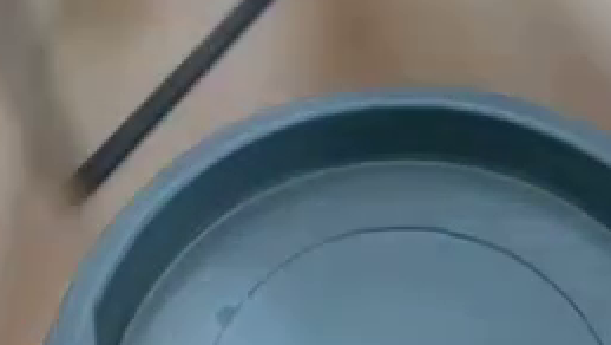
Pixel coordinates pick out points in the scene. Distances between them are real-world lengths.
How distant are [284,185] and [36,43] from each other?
0.898 feet

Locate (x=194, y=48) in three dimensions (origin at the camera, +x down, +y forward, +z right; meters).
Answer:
(-0.051, 0.317, -0.046)

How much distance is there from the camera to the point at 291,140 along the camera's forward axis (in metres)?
0.08

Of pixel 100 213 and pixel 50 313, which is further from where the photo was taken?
pixel 100 213

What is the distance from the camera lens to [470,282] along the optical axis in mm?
77

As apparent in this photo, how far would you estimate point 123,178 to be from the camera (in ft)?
0.88

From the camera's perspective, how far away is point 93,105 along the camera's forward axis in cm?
29.6

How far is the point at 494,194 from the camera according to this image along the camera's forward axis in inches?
3.23

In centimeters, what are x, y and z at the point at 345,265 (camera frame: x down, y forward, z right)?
(1.0, 7.8, 0.4)

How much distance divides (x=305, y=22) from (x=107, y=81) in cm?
8.6

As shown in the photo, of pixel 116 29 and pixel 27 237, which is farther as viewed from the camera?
pixel 116 29

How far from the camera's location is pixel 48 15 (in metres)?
0.34

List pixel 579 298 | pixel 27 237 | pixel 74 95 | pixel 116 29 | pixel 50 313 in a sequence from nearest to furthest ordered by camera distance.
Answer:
pixel 579 298 < pixel 50 313 < pixel 27 237 < pixel 74 95 < pixel 116 29

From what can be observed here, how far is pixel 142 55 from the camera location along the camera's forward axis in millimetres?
315

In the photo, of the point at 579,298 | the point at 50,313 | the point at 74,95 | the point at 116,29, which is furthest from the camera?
the point at 116,29

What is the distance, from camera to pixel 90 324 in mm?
70

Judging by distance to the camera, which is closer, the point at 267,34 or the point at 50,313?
the point at 50,313

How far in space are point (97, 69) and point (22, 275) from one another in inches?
4.00

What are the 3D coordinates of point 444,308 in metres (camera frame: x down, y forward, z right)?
(0.014, 0.076, 0.014)

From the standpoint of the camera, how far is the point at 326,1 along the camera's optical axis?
335 mm

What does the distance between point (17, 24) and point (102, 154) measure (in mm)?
100

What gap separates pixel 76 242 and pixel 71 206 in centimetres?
1.6
